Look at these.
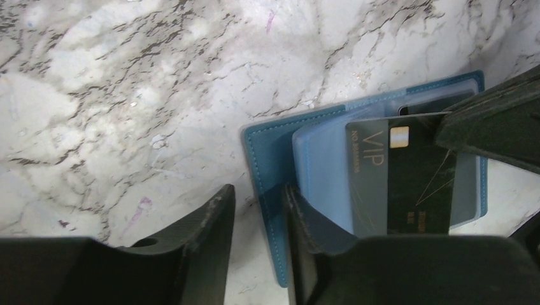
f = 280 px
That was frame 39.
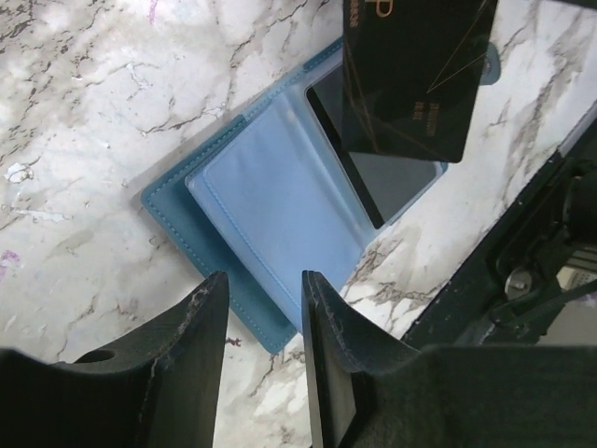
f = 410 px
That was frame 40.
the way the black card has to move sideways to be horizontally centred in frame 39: left.
